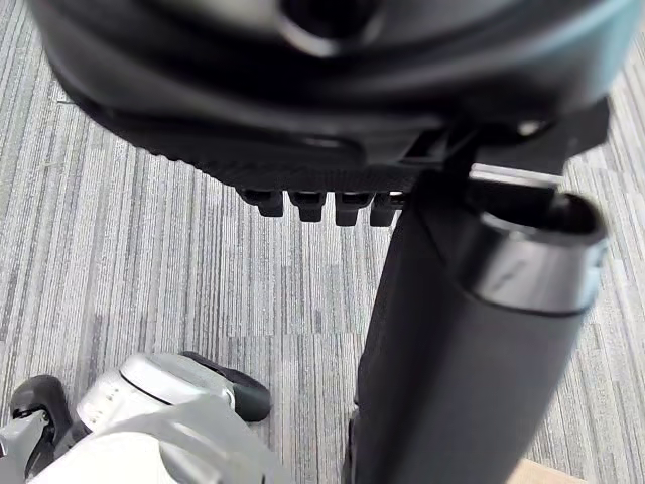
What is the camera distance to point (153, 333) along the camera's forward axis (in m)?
0.54

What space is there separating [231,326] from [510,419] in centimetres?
58.0

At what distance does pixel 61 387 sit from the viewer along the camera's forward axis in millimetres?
482

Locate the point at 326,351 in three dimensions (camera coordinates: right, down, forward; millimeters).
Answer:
(-19, 187, 602)

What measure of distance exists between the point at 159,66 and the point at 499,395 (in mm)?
64

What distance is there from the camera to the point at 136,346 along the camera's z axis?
52.6 centimetres

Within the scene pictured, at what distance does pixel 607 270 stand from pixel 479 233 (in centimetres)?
109.5

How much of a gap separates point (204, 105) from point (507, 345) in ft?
0.17

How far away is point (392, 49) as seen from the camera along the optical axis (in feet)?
0.12

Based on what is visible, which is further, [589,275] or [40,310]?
[40,310]

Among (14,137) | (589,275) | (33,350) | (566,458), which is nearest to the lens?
(589,275)

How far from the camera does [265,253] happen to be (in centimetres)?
61.9

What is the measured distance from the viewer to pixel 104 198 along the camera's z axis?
1.861 ft

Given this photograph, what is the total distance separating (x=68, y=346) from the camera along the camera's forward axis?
1.642 feet

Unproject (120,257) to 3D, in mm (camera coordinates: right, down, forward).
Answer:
(-393, -1, 552)

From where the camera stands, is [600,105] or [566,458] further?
[566,458]

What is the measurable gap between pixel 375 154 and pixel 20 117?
0.84 m

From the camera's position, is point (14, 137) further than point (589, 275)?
Yes

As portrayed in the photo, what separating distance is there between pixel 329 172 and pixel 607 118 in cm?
4.4

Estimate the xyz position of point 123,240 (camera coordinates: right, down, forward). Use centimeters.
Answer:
(-39.3, -3.3, 55.9)

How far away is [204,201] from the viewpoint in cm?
61.1

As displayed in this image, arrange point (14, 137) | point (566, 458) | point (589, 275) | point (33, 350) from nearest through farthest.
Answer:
point (589, 275)
point (33, 350)
point (14, 137)
point (566, 458)

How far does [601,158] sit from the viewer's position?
950 millimetres
